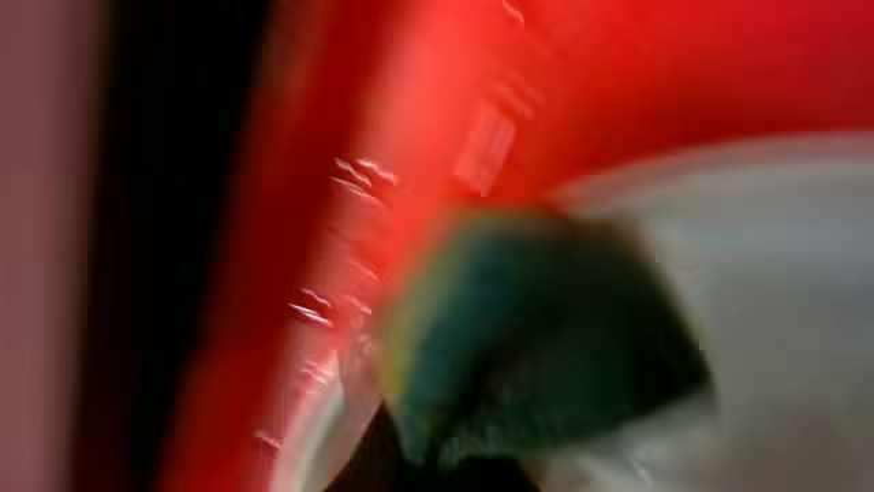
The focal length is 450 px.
Please give the horizontal and the vertical move that line up the jaws with the plate at (x=779, y=274). [cm] Round it. Format: JSON Use signs: + is right and down.
Answer:
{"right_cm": 7, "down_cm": -3}
So how far away from us is the plate at (x=779, y=274) in this picture in cm? Round it. Format: JSON
Answer:
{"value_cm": 9}
